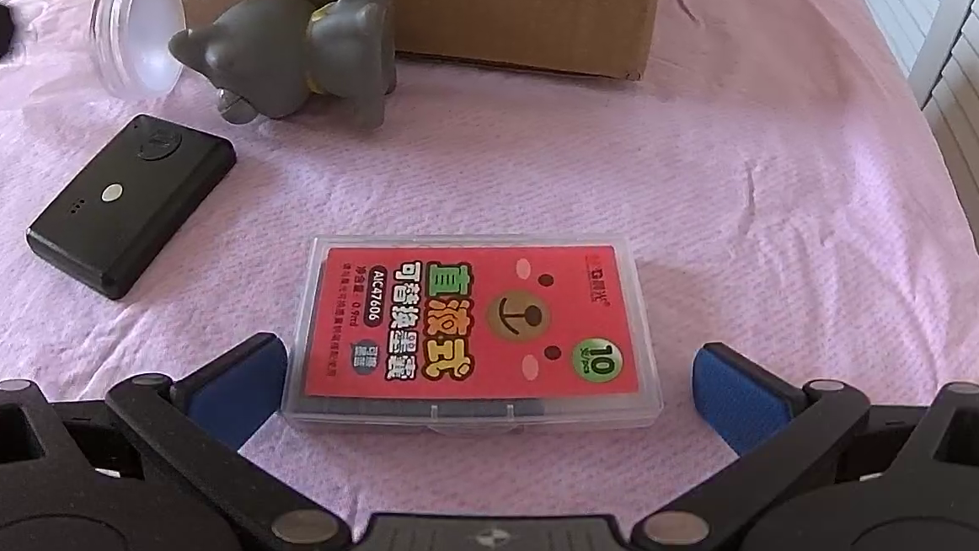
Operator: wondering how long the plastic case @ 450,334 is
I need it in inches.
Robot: Approximately 3.4 in
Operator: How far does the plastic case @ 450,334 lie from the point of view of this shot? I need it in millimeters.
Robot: Approximately 146 mm
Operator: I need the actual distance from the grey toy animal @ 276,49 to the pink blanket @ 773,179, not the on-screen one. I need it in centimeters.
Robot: Approximately 17.1 cm
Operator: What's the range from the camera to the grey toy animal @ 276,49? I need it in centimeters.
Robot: Approximately 19.0 cm
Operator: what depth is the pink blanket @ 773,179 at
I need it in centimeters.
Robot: Approximately 20.1 cm
